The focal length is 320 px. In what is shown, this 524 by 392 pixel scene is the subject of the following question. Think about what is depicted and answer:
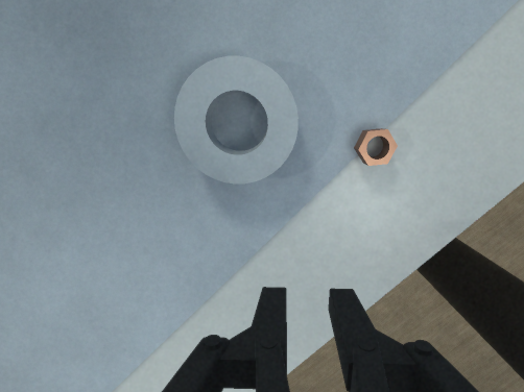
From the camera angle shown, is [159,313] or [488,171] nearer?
[488,171]

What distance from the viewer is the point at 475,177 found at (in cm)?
19.1

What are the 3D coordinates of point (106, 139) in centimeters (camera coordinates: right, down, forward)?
(-8.8, -3.2, 18.6)

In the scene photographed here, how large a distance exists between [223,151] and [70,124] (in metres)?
0.090

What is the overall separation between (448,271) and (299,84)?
1.390 feet

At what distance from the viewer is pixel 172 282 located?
20.9cm

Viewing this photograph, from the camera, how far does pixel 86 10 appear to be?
0.170m

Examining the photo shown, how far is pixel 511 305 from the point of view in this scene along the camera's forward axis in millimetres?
350

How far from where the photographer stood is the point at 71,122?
7.24 inches

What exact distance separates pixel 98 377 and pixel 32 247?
0.106 metres

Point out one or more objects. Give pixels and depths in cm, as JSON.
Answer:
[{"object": "nut", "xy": [385, 149], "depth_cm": 18.0}]

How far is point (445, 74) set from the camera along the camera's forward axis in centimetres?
17.6

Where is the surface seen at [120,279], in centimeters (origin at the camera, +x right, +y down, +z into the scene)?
(-9.2, 5.5, 20.8)

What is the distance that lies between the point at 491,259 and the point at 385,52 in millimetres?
1084

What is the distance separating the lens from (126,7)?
16.9 centimetres

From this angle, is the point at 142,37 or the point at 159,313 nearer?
the point at 142,37

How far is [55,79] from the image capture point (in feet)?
0.586

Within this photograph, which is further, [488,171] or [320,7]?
[488,171]
